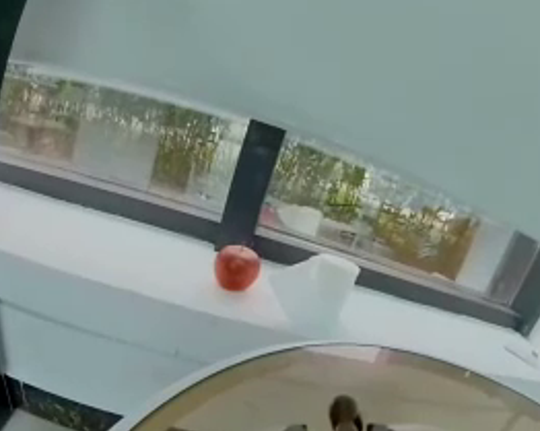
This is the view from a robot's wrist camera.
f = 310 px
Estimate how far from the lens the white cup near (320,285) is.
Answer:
Roughly 20.4in.
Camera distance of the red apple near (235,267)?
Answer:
Somewhere near 20.7in.
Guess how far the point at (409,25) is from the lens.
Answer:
Maybe 20.9in.
